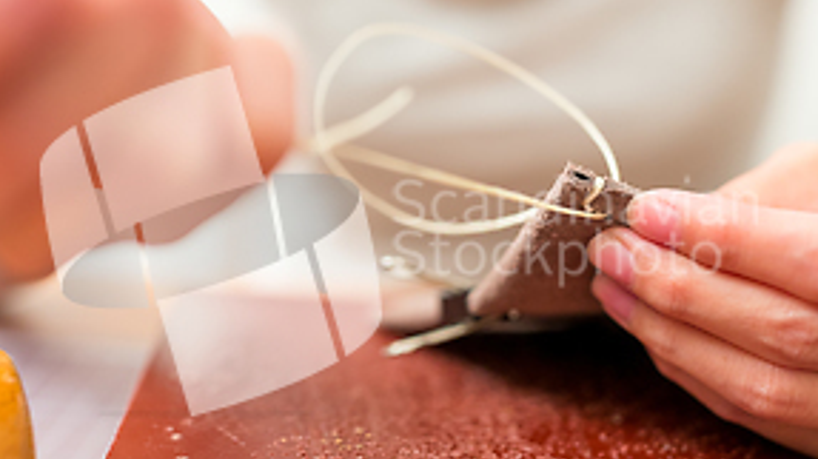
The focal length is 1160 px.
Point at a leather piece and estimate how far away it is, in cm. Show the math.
Pixel: (554, 255)
Edge pixels: (503, 315), (614, 181)
Size in pixels = sqrt((614 - 503)^2 + (315 - 181)^2) = 174 px
Physical size: about 3.6 cm
Distance = focal length * physical size / size in pixels = 1160 * 3.6 / 174 = 24.0 cm
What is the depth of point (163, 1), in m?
0.23
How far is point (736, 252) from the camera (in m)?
0.22
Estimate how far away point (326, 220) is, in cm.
27.2
